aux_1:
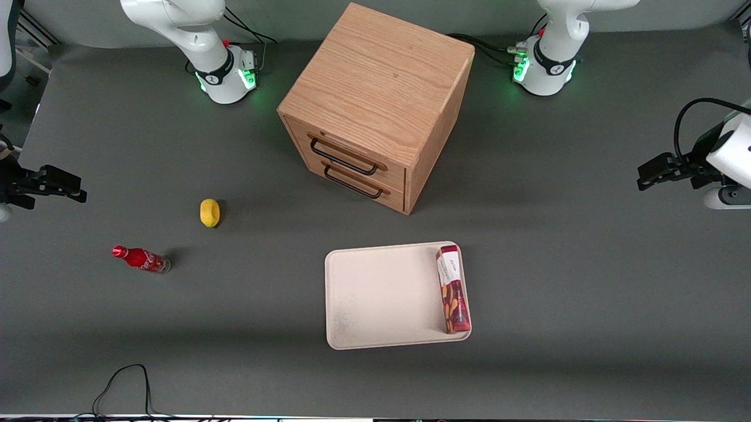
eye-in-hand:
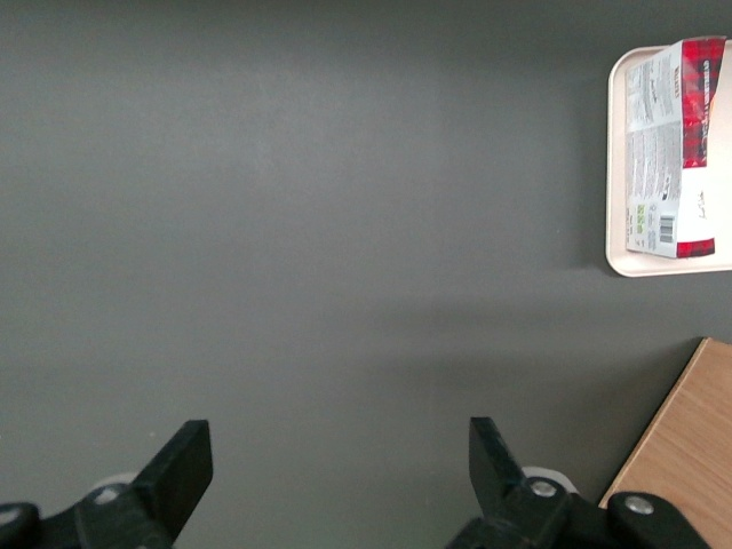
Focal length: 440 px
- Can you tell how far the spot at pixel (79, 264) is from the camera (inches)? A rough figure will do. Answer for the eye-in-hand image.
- That's 22 inches.
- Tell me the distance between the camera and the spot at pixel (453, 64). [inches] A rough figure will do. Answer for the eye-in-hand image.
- That's 20 inches.
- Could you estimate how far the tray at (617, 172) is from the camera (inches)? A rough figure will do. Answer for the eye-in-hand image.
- Maybe 21 inches.
